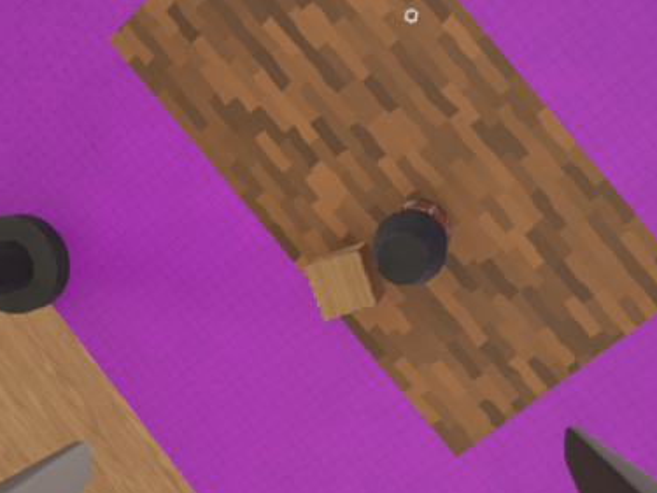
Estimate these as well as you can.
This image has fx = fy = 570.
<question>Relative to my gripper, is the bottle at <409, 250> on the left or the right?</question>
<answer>Looks like right.</answer>
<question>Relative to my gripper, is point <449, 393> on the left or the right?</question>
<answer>Looks like right.</answer>
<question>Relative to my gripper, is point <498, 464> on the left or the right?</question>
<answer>Looks like right.</answer>
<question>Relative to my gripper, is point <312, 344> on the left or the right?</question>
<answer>Looks like left.</answer>
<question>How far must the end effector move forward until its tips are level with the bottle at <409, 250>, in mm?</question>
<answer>219 mm from the fingertips.</answer>
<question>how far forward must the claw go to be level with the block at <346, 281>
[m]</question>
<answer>Around 0.322 m to go.</answer>
